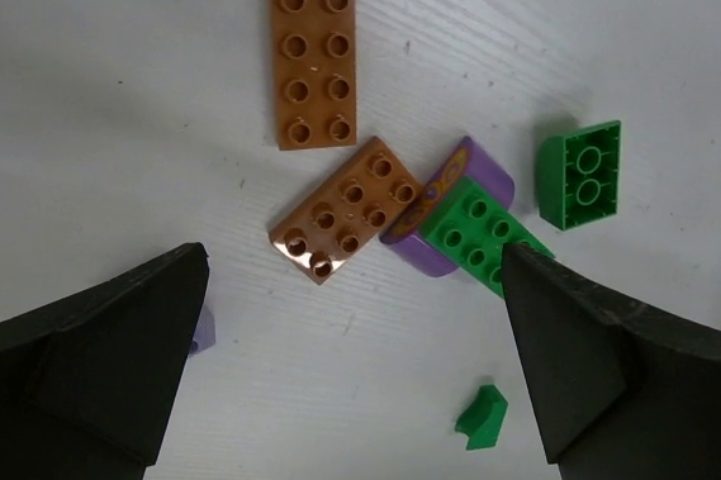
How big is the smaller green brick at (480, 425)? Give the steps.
Actual size ≈ 3.5 cm
Opposite edges: (466, 445), (502, 396)
Size in the image = √((502 − 466)² + (445 − 396)²) = 61 px
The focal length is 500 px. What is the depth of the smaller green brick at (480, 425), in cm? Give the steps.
Depth = focal length × actual size / size in the image = 500 × 3.5 / 61 = 28.7 cm
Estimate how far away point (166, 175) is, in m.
0.193
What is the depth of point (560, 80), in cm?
23.2
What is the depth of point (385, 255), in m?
0.236
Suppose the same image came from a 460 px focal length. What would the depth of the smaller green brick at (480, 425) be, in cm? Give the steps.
Depth = focal length × actual size / size in the image = 460 × 3.5 / 61 = 26.4 cm
